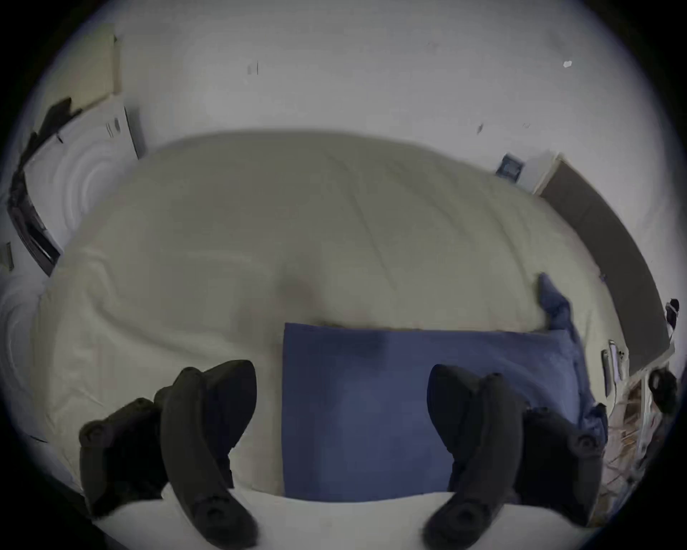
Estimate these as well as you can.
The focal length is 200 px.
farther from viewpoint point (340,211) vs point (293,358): point (340,211)
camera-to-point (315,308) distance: 208 millimeters
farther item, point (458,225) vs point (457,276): point (458,225)
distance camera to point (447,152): 736 millimeters
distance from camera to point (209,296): 195 millimeters
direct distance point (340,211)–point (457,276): 205 millimeters
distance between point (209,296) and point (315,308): 122 millimeters
